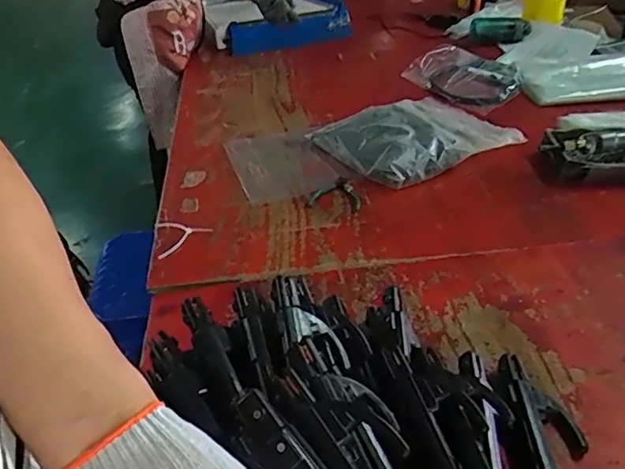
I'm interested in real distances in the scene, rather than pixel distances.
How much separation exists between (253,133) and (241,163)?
137 mm

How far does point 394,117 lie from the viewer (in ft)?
3.745

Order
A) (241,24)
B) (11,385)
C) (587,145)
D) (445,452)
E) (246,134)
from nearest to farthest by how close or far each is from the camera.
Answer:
(11,385)
(445,452)
(587,145)
(246,134)
(241,24)

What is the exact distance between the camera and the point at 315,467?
0.434 metres

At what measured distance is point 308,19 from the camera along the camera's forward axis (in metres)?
1.618

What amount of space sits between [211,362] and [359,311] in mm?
250

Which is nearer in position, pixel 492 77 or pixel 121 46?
pixel 492 77

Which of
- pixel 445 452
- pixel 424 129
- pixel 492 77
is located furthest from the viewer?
pixel 492 77

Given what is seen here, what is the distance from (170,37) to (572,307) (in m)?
1.258

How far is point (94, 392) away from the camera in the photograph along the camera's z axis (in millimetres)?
302

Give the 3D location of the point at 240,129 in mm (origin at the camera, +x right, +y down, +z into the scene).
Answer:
(-170, -248, 1282)

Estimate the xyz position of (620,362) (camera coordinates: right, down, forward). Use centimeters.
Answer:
(38.8, 16.0, 68.4)

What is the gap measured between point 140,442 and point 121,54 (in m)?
1.517

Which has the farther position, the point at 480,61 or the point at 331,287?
the point at 480,61

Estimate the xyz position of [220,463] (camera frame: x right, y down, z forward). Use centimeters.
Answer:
(-4.9, 12.2, 29.1)

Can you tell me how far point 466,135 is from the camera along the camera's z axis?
113.2 cm

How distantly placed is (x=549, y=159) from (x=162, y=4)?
3.515ft

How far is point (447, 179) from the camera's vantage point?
1078 millimetres

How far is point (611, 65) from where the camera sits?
1.414 metres

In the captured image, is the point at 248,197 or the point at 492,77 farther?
the point at 492,77

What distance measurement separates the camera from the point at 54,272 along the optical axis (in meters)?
0.335

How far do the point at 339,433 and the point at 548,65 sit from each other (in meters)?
1.303

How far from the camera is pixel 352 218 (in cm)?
98.1
